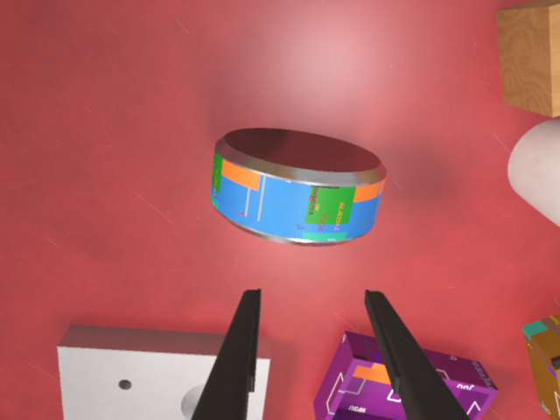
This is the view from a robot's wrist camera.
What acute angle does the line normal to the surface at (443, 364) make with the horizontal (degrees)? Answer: 0
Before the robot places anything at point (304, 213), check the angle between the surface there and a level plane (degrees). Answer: 2
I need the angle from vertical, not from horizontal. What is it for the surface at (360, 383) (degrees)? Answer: 90
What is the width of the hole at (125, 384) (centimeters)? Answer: 1
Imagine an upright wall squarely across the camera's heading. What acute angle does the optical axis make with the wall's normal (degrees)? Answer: 67
